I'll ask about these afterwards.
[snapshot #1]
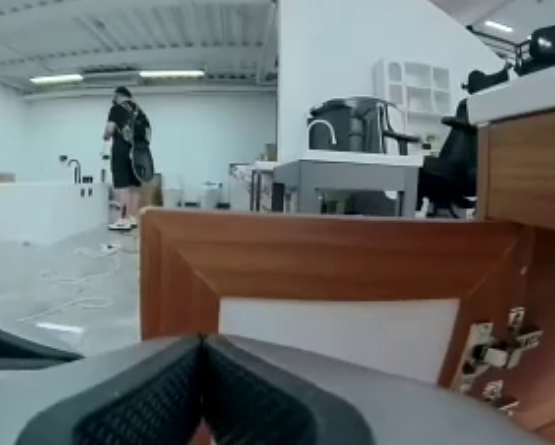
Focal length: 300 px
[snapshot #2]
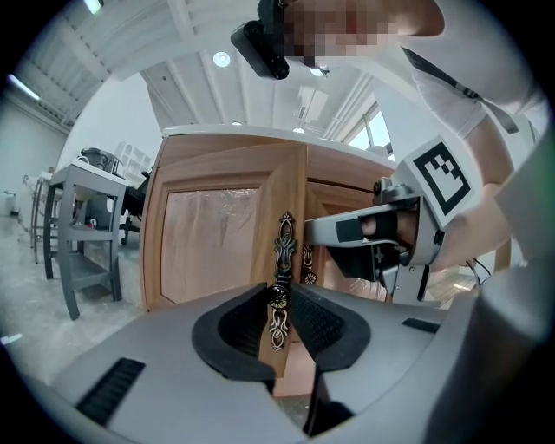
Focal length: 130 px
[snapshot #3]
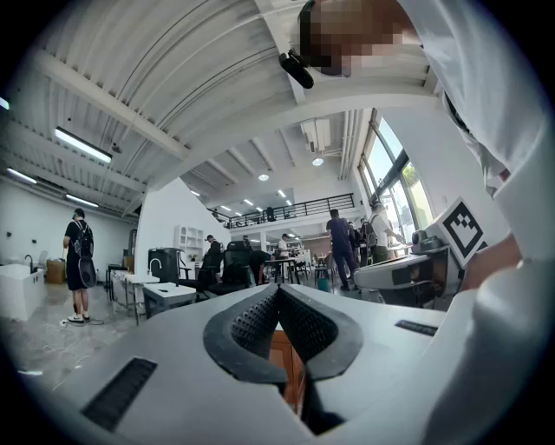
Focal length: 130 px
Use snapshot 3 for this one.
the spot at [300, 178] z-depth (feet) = 25.5
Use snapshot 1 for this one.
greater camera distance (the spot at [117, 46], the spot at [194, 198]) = spot at [194, 198]
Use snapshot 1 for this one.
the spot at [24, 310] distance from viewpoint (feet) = 4.1
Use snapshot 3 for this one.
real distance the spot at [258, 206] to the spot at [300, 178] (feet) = 11.0
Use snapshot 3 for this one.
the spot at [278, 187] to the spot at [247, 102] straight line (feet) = 22.4
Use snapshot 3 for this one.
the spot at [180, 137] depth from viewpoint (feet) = 5.4
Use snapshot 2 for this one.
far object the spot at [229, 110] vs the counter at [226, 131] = spot at [229, 110]
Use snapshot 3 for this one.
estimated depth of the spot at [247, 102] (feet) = 4.3
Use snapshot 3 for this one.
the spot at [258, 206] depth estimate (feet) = 29.0
